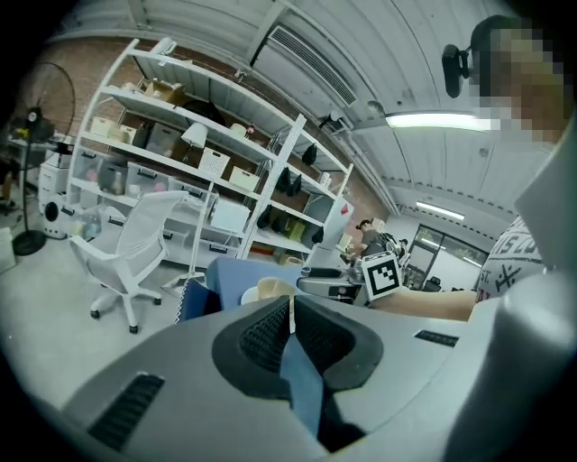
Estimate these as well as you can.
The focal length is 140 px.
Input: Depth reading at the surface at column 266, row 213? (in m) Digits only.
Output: 1.34
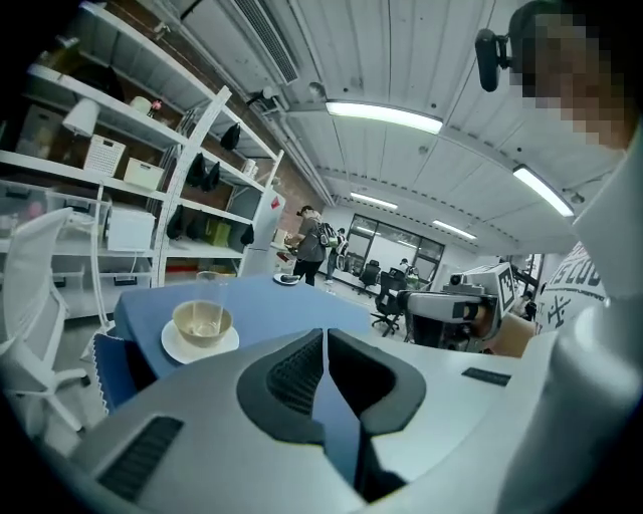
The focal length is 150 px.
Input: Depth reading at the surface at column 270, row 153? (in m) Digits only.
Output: 1.52
